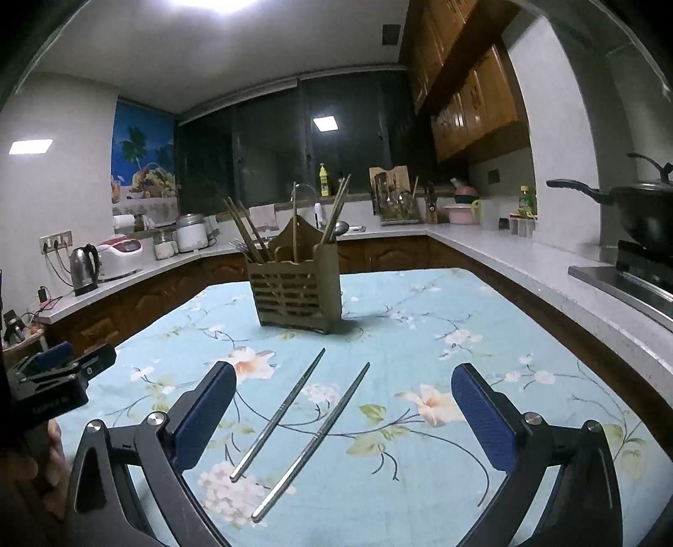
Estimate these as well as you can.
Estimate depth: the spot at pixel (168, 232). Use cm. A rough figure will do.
164 cm.

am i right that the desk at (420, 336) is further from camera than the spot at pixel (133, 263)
No.

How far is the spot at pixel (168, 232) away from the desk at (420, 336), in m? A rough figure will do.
2.00 m.

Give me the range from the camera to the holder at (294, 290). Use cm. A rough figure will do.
40 cm.

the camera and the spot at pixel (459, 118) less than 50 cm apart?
No.

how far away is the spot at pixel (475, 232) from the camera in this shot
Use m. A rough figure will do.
1.08 m.

